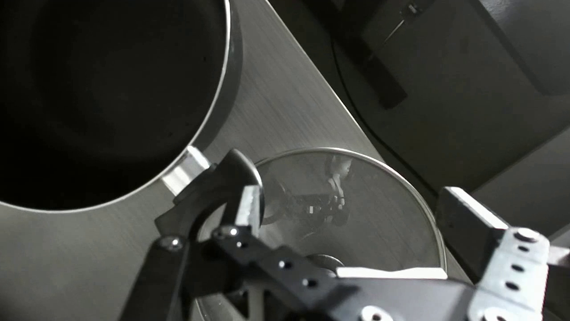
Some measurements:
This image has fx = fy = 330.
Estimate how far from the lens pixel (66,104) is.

32.1 cm.

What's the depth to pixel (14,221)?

34.7 cm.

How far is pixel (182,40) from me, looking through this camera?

31.0 cm.

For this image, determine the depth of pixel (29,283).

35.6 cm.

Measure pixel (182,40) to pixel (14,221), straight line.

26.4 cm.

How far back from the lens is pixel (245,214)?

12.8 cm.

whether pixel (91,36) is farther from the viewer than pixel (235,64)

Yes.

